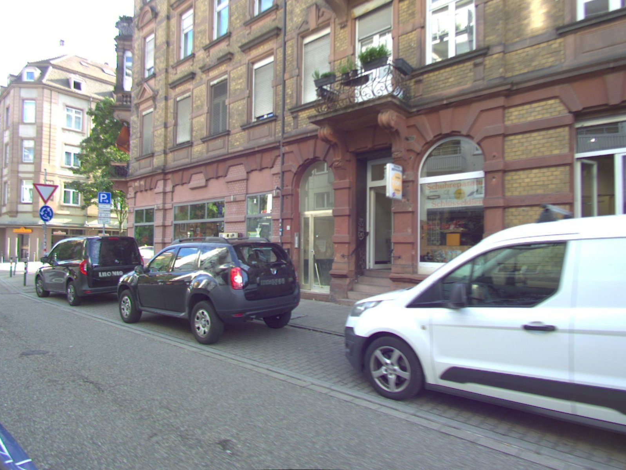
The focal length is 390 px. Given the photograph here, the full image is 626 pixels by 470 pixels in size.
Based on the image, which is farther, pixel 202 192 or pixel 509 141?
pixel 202 192

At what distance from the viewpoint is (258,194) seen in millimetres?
12541

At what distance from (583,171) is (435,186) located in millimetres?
2895

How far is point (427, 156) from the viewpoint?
29.4 ft

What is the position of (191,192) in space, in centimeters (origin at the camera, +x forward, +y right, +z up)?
(1521, -481, 161)

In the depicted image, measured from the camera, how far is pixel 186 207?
50.1ft

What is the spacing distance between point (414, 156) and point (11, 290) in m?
15.0

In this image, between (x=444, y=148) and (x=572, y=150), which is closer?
(x=572, y=150)

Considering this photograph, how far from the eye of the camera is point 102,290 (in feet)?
32.5

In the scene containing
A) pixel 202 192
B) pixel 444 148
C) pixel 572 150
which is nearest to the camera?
pixel 572 150

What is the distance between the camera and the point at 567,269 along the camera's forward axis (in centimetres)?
316

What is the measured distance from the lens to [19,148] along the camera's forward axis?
34.2 meters

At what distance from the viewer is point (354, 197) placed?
33.2 feet

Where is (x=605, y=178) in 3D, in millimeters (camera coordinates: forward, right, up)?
(9385, 6852, 1291)

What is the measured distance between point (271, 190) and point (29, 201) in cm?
3302

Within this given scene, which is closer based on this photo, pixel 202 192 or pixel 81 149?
pixel 202 192

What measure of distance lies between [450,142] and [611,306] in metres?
6.39

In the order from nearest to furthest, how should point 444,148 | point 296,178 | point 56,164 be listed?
1. point 444,148
2. point 296,178
3. point 56,164

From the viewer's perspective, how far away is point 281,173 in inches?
459

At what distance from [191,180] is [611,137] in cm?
1320

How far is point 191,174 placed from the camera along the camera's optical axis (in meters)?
15.0

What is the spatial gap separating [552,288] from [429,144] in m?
6.06

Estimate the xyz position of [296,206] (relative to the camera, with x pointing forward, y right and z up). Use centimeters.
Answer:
(1141, -48, 80)
